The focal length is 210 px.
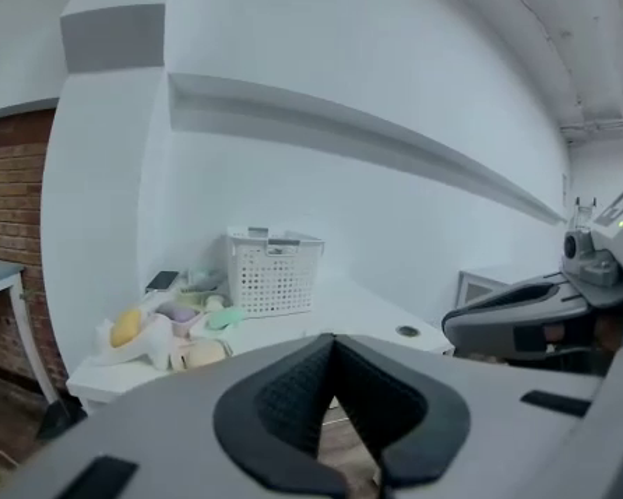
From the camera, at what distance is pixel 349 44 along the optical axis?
0.649 meters

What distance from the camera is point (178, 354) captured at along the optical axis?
12.39 inches

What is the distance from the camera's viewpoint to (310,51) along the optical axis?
2.009 ft

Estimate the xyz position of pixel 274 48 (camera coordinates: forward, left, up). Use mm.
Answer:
(573, 151, 715)

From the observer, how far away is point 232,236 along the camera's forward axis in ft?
1.549

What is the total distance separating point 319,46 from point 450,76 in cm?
83.7

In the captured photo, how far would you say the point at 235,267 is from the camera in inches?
19.34

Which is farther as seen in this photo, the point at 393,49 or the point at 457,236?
the point at 457,236

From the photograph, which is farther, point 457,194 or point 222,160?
point 457,194

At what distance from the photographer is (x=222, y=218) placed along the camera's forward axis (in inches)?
30.62

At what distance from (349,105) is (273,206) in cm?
49.8

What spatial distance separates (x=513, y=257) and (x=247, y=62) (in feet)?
8.406

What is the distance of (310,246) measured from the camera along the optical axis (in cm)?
54.7

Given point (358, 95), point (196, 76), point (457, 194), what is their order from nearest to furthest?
point (196, 76)
point (358, 95)
point (457, 194)

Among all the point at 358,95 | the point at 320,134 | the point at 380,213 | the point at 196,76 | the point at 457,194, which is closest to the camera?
the point at 196,76

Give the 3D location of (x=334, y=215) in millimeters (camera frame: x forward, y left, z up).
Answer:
(919, -101, 148)

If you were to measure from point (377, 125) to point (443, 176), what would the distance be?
59.3cm

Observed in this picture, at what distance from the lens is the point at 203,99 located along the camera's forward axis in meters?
0.664

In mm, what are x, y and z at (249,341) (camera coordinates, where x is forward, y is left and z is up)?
(430, 134, -196)

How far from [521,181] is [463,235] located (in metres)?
0.881

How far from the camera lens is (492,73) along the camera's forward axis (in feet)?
3.220

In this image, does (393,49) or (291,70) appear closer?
(291,70)

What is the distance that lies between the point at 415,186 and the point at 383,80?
0.566m
